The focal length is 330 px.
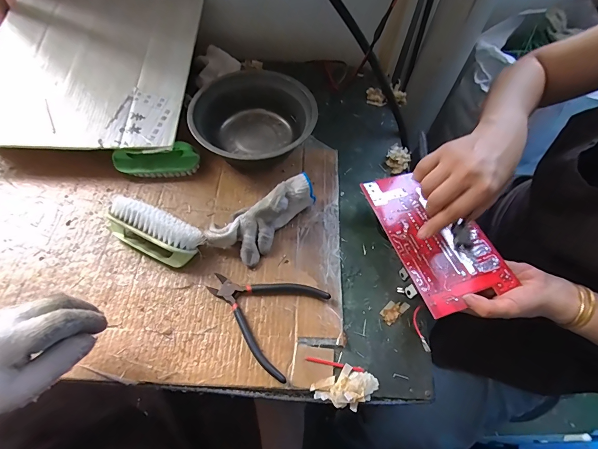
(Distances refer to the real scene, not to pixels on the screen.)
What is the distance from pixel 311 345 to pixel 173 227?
22.1 centimetres

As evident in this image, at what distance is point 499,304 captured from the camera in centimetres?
36.8

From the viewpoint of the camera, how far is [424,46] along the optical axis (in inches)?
29.75

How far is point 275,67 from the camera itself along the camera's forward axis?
662 mm

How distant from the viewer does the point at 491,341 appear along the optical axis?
0.57m

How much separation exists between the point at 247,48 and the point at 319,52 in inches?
6.96

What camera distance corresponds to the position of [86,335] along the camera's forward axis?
0.30m

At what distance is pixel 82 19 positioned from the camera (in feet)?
1.76

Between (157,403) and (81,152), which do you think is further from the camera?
(157,403)

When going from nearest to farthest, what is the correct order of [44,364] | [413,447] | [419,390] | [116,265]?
[44,364]
[419,390]
[116,265]
[413,447]

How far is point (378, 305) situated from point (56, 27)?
2.135 ft

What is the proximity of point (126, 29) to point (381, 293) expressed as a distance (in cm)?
57.2

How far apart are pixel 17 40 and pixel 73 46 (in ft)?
0.25

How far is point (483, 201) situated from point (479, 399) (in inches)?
15.31

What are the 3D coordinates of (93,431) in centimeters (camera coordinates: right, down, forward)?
(-30.2, 30.5, 48.0)

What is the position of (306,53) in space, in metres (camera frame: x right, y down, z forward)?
(0.017, -0.408, 0.777)

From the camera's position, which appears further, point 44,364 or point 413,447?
point 413,447

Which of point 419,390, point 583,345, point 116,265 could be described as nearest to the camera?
point 419,390

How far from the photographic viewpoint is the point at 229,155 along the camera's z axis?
17.64 inches

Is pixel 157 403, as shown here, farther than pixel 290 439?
Yes

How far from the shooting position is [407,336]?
1.316 ft

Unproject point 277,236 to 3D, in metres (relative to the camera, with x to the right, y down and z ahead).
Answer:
(-0.030, 0.017, 0.453)

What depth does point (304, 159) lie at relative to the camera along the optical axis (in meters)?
0.53
